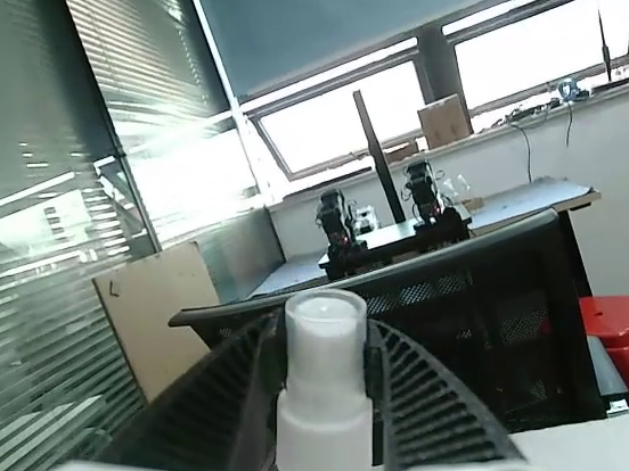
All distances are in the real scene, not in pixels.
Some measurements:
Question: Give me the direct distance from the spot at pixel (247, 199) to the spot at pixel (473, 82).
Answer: 1.03 metres

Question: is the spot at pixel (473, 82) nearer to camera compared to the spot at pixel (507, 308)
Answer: No

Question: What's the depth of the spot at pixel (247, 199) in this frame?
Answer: 1.92 metres

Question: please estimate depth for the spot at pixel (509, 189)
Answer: 1.99 metres

